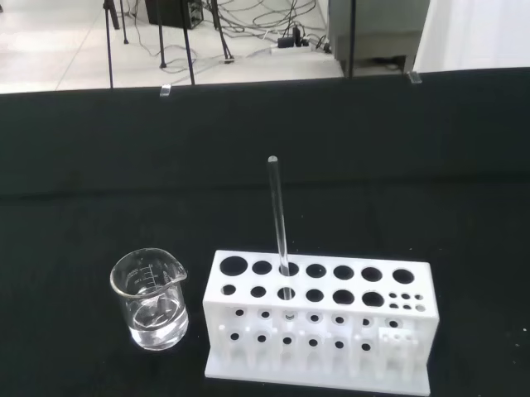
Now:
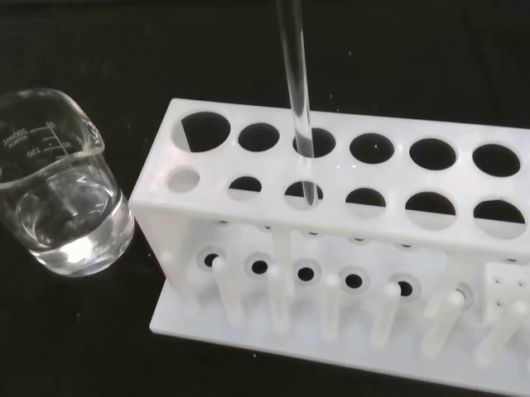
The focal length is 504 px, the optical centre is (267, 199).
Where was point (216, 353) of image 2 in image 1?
[242, 385]
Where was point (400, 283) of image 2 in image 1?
[337, 342]
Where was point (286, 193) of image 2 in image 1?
[277, 293]
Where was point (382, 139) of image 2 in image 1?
[320, 266]
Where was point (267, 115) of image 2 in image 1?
[265, 256]
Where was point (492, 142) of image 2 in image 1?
[370, 266]
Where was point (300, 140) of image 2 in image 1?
[282, 267]
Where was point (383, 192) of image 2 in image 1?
[322, 290]
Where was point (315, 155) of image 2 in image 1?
[290, 275]
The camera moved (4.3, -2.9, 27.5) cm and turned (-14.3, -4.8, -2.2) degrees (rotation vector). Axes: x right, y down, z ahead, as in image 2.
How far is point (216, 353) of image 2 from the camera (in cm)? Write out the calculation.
In image 1: (242, 385)
Lens distortion: small
Corrected for the turn = (242, 385) rotated by (14.3, 4.8, 2.2) degrees = (280, 251)
Parallax in y = 251 - 353 = -102 px
Pixels from centre = 251 - 199 = 52 px
Depth = (focal length · move down - pixels from centre · move ahead) / parallax = (504 · (-2.9) - 52 · 27.5) / (-102) = (-1461.6 - 1430) / (-102) = -2891.6 / (-102) = 28.3 cm
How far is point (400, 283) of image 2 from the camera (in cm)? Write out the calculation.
In image 1: (337, 342)
Lens distortion: small
Corrected for the turn = (337, 342) rotated by (14.3, 4.8, 2.2) degrees = (374, 217)
Parallax in y = 217 - 283 = -66 px
Pixels from centre = 217 - 199 = 18 px
Depth = (focal length · move down - pixels from centre · move ahead) / parallax = (504 · (-2.9) - 18 · 27.5) / (-66) = (-1461.6 - 495) / (-66) = -1956.6 / (-66) = 29.6 cm
